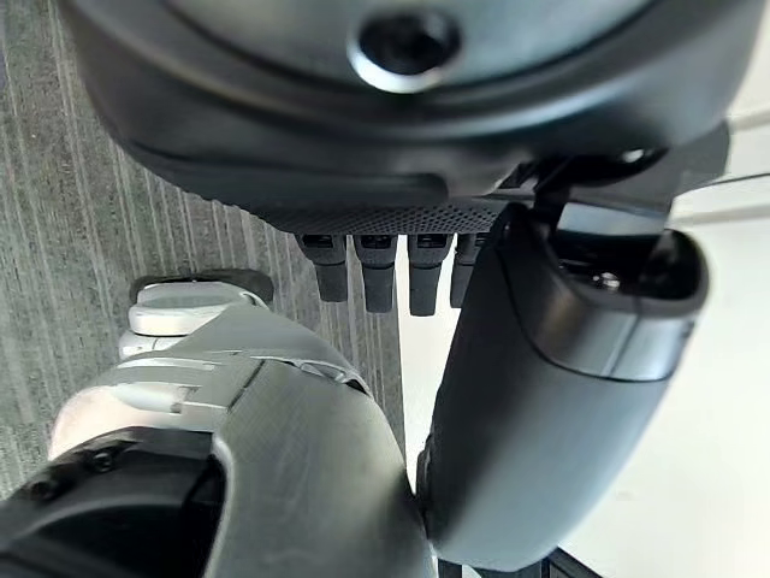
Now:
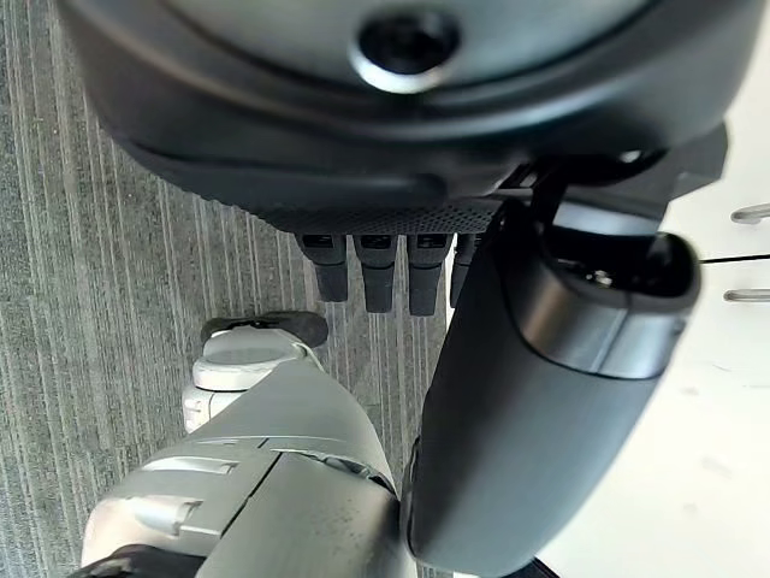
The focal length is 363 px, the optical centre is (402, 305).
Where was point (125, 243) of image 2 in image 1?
[32, 192]
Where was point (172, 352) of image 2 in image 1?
[97, 314]
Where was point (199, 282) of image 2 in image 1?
[122, 236]
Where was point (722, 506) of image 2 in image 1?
hidden
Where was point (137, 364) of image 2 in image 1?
[57, 328]
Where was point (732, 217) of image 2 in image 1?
hidden
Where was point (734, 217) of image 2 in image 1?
hidden
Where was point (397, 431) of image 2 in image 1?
hidden
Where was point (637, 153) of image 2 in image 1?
on the gripper
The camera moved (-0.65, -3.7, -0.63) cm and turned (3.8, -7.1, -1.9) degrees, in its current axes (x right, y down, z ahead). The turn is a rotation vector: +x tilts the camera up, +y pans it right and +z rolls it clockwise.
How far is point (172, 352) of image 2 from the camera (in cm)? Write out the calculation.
Match in image 1: (97, 314)
Lens distortion: small
Without the rotation = (97, 314) rotated by (-3.8, 7.1, 1.9) degrees = (166, 328)
Disparity in y = 328 - 352 = -24 px
Pixels from centre = 328 - 305 = 23 px
Depth = (focal length * move down - pixels from centre * move ahead) / disparity = (363 * (-3.7) - 23 * (-0.63)) / (-24) = (-1343.1 - (-14.49)) / (-24) = -1328.61 / (-24) = 55.4 cm
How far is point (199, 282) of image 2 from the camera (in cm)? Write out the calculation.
Match in image 1: (122, 236)
Lens distortion: small
Without the rotation = (122, 236) rotated by (-3.8, 7.1, 1.9) degrees = (192, 257)
Disparity in y = 257 - 282 = -25 px
Pixels from centre = 257 - 305 = -48 px
Depth = (focal length * move down - pixels from centre * move ahead) / disparity = (363 * (-3.7) - (-48) * (-0.63)) / (-25) = (-1343.1 - 30.24) / (-25) = -1373.34 / (-25) = 54.9 cm
